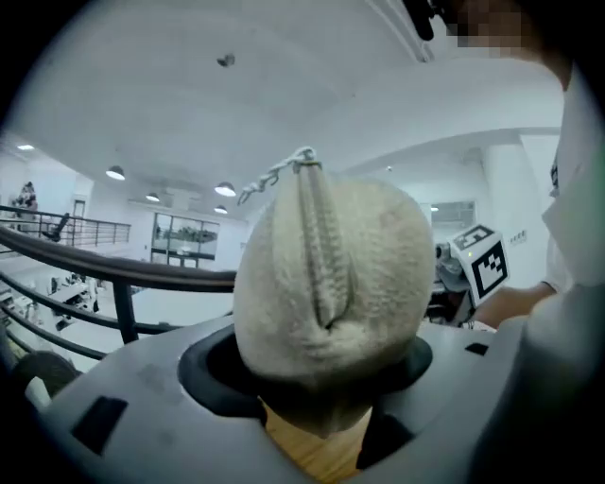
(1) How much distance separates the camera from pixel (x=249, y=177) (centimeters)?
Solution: 416.1
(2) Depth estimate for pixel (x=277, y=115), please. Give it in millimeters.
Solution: 2187
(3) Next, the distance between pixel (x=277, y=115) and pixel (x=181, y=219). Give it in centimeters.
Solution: 544.8
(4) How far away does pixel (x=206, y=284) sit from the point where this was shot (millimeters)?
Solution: 403
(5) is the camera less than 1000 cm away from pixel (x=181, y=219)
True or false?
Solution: True.
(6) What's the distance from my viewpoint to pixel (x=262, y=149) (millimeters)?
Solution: 3083
